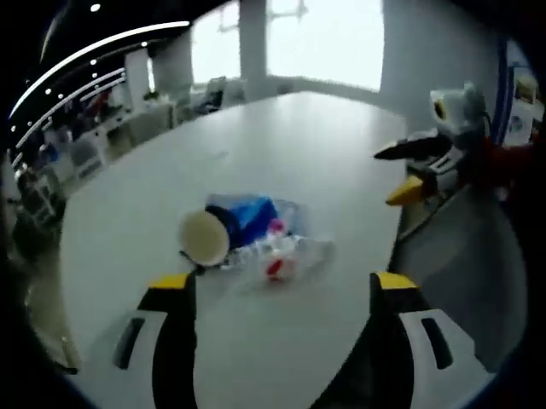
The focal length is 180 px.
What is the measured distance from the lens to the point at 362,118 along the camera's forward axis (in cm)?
99.4

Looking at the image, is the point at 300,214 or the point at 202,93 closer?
the point at 300,214

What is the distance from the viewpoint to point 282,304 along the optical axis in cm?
23.6

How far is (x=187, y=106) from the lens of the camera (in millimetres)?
2309

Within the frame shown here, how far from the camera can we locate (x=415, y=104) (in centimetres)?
147.5

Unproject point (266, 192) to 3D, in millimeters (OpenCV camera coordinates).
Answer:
(-32, -17, 436)

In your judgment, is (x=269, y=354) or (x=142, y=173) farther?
(x=142, y=173)

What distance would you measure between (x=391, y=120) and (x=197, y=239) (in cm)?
141.7

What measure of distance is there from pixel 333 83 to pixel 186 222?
2.49 meters

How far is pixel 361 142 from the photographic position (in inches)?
26.66

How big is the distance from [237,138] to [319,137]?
1.098 feet

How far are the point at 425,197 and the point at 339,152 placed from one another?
0.45 m

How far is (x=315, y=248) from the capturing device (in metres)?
0.31

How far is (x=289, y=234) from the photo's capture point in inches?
12.33

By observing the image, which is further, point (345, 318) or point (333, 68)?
point (333, 68)

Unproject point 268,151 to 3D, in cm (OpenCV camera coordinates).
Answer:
(-3.9, -16.3, 60.1)

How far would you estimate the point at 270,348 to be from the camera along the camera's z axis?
0.18 metres

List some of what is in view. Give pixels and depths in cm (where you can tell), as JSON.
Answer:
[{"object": "clear plastic bottle", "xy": [277, 255]}, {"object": "blue packet", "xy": [252, 216], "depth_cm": 31.7}, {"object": "paper cup", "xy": [205, 236], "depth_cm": 22.8}]
